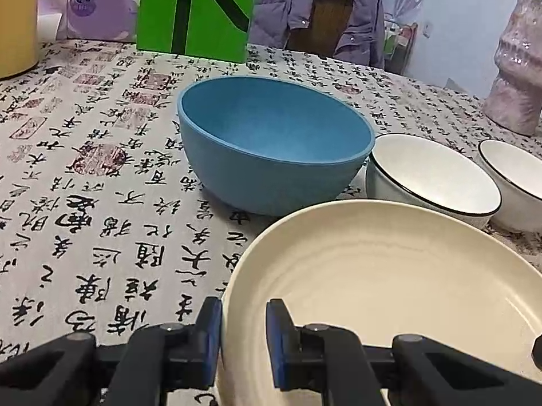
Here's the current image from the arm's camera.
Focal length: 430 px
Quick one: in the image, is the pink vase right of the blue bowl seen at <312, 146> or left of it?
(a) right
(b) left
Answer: (a)
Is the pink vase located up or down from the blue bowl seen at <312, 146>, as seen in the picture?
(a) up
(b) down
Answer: (a)
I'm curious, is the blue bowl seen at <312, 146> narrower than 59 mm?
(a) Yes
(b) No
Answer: (b)
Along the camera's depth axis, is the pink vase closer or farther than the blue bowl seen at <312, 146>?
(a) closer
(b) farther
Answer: (b)
